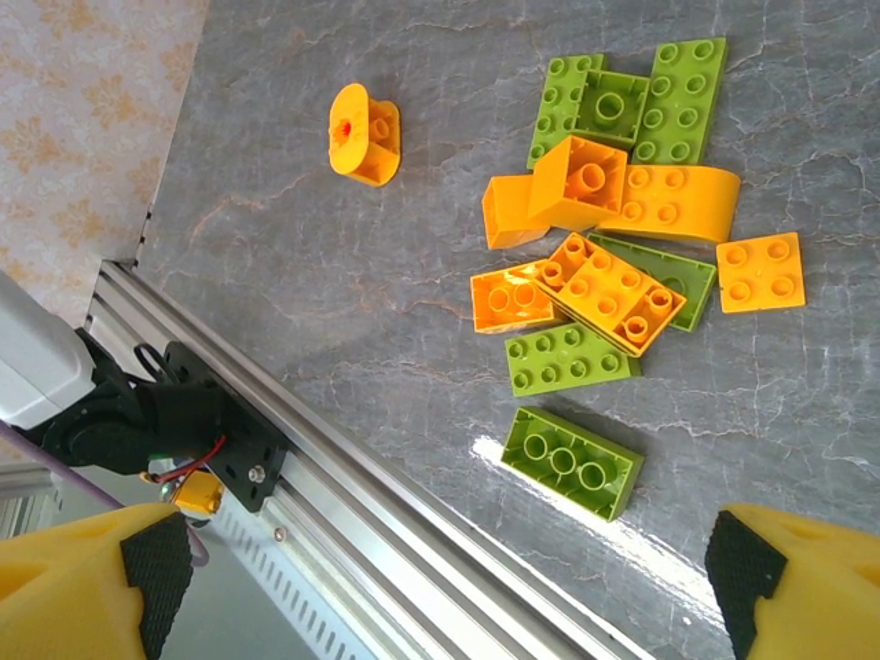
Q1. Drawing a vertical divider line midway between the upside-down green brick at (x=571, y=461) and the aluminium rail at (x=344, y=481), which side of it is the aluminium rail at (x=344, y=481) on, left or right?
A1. Left

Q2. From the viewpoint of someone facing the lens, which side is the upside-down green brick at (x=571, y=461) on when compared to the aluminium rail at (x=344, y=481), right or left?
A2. Left

